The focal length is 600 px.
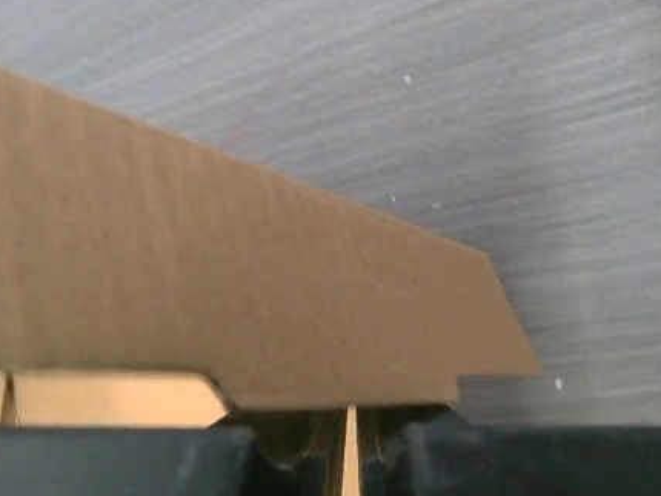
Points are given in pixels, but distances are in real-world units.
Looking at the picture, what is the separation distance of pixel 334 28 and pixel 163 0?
0.429 ft

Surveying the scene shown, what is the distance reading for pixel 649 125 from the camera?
0.226 metres

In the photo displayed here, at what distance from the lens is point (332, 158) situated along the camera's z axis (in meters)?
0.296

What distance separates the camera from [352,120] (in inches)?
11.56

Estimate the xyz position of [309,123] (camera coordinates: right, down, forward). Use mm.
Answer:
(-10, -63, 306)

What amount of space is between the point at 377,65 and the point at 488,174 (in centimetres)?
8.1

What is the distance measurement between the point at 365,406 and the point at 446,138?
19.3cm

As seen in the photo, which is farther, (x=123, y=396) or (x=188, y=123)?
(x=188, y=123)

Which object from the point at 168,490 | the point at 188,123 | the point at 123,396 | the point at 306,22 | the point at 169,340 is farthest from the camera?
the point at 188,123

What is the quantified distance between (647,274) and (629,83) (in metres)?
0.076

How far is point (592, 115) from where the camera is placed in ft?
0.778

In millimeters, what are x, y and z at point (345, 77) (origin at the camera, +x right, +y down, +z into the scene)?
(7, -84, 300)

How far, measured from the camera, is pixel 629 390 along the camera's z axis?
0.215 metres

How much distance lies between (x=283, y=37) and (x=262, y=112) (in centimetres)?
4.2

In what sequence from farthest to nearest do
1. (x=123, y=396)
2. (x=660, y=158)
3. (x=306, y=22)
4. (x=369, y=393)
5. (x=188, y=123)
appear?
(x=188, y=123), (x=306, y=22), (x=123, y=396), (x=660, y=158), (x=369, y=393)

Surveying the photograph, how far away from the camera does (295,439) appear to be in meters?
0.077

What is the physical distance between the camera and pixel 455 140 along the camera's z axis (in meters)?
0.265

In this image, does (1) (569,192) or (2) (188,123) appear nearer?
(1) (569,192)

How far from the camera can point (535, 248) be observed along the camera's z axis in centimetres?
24.0

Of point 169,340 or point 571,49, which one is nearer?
point 169,340

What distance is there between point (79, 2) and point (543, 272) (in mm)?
360

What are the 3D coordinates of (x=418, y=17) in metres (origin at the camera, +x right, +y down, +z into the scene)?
(0.042, -0.109, 0.284)

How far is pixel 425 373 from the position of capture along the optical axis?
11.2cm
